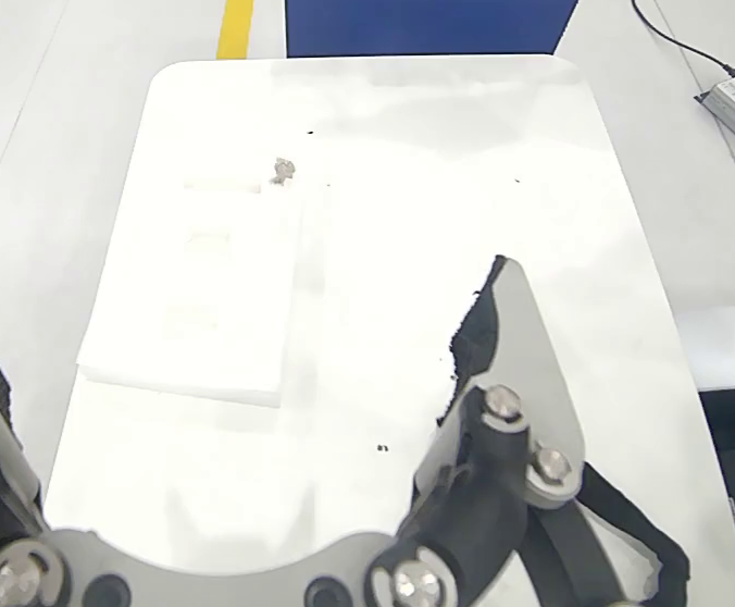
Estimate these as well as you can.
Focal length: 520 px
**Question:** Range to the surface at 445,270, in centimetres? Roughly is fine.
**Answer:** Roughly 60 centimetres from the viewpoint.

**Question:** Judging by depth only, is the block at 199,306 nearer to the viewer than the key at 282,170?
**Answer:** Yep.

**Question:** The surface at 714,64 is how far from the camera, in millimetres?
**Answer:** Close to 1692 millimetres.

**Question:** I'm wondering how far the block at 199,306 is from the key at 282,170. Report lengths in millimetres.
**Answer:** approx 192 millimetres

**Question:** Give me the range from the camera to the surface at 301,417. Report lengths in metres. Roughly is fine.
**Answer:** It's about 0.51 metres away.

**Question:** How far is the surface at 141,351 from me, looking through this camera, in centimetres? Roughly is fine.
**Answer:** Looks like 48 centimetres.

